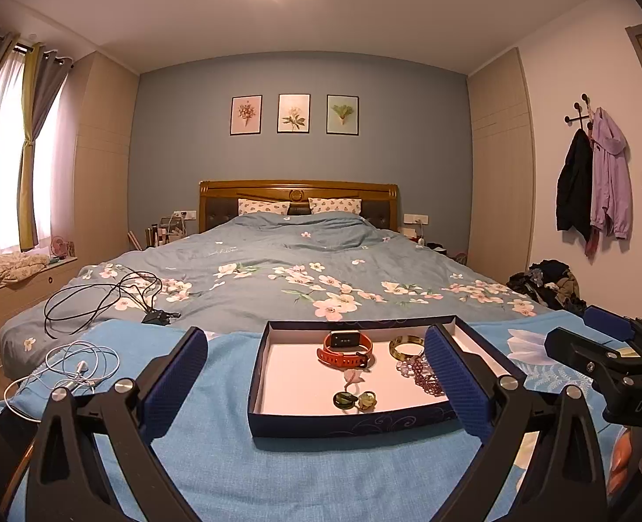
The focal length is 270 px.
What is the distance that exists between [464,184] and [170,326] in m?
2.731

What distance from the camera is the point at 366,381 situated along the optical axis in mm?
289

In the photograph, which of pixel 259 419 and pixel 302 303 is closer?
pixel 259 419

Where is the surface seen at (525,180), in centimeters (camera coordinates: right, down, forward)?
(160.6, -60.6, 158.5)

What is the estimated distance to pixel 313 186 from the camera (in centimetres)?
227.5

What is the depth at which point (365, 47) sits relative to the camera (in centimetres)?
192.0

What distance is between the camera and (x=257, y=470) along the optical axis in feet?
0.529

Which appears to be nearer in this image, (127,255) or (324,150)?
(127,255)

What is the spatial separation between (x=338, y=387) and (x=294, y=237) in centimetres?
142.9

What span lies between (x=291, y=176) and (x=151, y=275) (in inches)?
66.18

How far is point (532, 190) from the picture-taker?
1.522 metres

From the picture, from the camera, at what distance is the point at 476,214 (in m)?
2.346

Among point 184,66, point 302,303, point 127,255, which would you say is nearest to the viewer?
point 302,303

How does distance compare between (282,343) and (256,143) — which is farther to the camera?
(256,143)

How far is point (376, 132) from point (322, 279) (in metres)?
1.895

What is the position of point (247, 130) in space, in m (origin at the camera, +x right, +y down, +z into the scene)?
(-0.676, -1.195, 2.202)

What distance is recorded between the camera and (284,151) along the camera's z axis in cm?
226.2

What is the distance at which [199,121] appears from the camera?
2.152m

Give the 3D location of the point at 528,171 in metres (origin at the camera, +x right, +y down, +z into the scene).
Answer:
(1.609, -0.673, 1.536)

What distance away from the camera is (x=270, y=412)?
0.767 feet

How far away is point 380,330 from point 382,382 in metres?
0.106

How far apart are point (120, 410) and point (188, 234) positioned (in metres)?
2.628

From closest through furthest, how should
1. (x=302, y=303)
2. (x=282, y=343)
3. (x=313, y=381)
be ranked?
(x=313, y=381), (x=282, y=343), (x=302, y=303)
